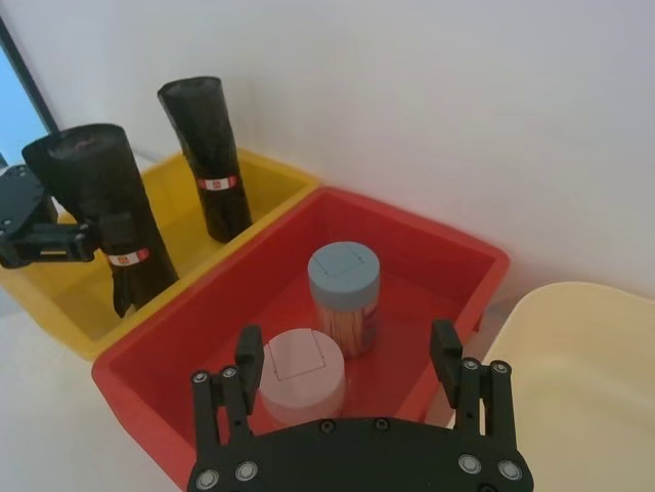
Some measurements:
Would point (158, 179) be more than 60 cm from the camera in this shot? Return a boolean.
false
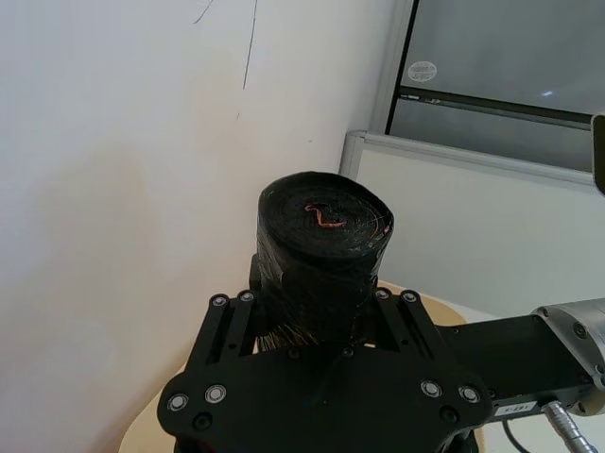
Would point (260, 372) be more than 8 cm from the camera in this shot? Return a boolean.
true
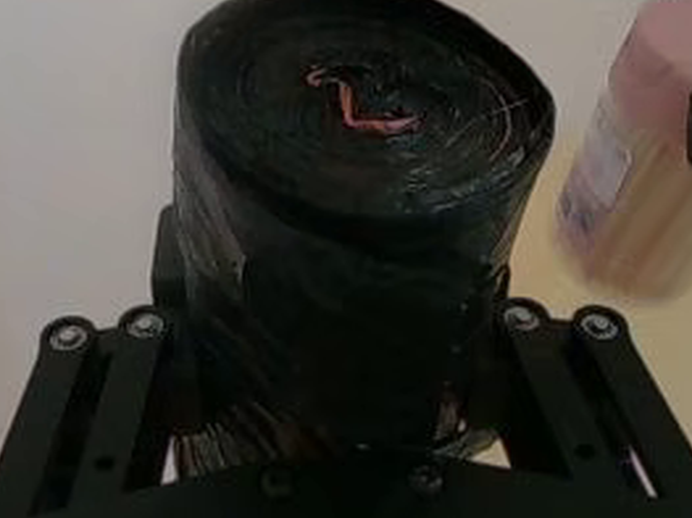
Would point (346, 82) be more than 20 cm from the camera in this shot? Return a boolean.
false
